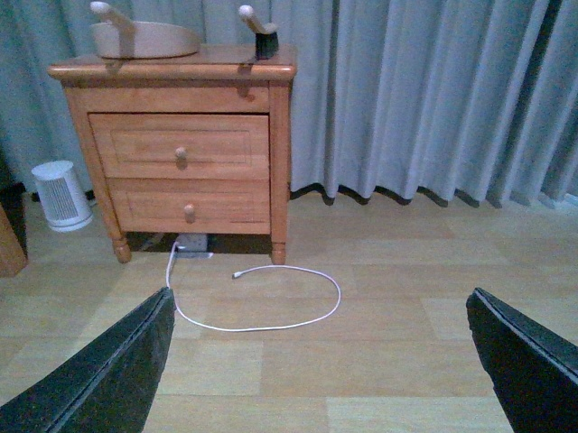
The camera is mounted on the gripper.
* **the spot at pixel (73, 263) z distance from camera:** 980 mm.
* **the spot at pixel (435, 262) z distance from camera:** 999 mm.
* **the spot at pixel (182, 390) z distance from camera:** 665 mm.
* **the spot at pixel (243, 328) z distance from camera:** 790 mm.
* **the spot at pixel (410, 130) z distance from camera:** 1003 mm.
* **the spot at pixel (466, 237) z distance from camera:** 1094 mm.
